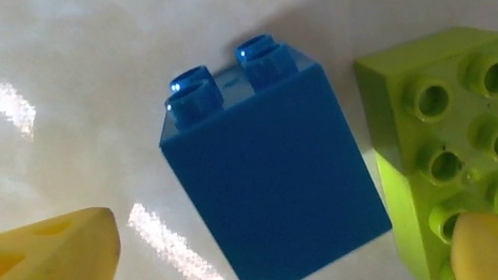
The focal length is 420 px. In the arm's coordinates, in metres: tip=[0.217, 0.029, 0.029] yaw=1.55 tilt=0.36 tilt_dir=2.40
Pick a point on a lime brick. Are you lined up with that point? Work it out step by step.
Lime brick: pixel (450, 149)
Spot straight below the gripper: (285, 231)
Gap right in the picture ≈ 0.039 m
Gap up in the picture ≈ 0.017 m
Picture right, in the arm's axes = (cos(yaw), sin(yaw)) = (cos(1.55), sin(1.55)) = (0.021, 1.000)
Picture up, in the arm's axes = (-sin(yaw), cos(yaw)) = (-1.000, 0.021)
Move = gap right × picture right + gap up × picture up = 0.039 × (0.021, 1.000) + 0.017 × (-1.000, 0.021) = (-0.016, 0.039) m
Goal = tip + move = (0.217, 0.029) + (-0.016, 0.039) = (0.201, 0.068) m
Length of the move = √((-0.016)² + 0.039²) = 0.042 m
Lined up (within 0.02 m)? 0.042 ≥ 0.02, so no
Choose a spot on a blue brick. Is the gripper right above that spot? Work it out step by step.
Blue brick: pixel (267, 187)
Spot straight below the gripper: (285, 231)
Gap right in the picture ≈ -0.005 m
Gap up in the picture ≈ 0.014 m
Picture right, in the arm's axes = (cos(yaw), sin(yaw)) = (cos(1.55), sin(1.55)) = (0.021, 1.000)
Picture up, in the arm's axes = (-sin(yaw), cos(yaw)) = (-1.000, 0.021)
Move = gap right × picture right + gap up × picture up = -0.005 × (0.021, 1.000) + 0.014 × (-1.000, 0.021) = (-0.014, -0.005) m
Goal = tip + move = (0.217, 0.029) + (-0.014, -0.005) = (0.203, 0.024) m
Length of the move = √((-0.014)² + (-0.005)²) = 0.015 m
Lined up (within 0.02 m)? 0.015 < 0.02, so yes
